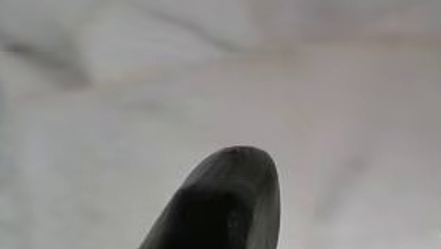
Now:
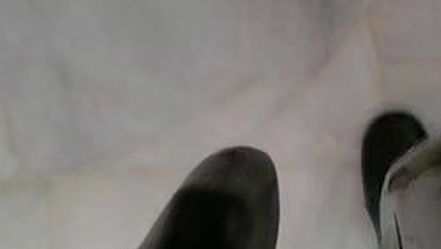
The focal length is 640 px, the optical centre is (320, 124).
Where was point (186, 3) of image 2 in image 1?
out of view
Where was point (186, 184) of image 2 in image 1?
on the gripper
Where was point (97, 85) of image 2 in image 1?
out of view
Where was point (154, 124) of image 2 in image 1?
out of view
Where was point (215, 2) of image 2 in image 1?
out of view
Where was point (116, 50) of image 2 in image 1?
out of view
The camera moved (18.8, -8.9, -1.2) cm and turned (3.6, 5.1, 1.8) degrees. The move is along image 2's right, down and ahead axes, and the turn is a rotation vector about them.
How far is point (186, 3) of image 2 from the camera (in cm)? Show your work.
Match in image 1: out of view, so can't triangulate
Estimated depth ≈ 61.9 cm
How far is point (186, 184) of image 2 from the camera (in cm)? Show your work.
Match in image 1: it moves with the camera, so can't triangulate
Estimated depth ≈ 8.1 cm
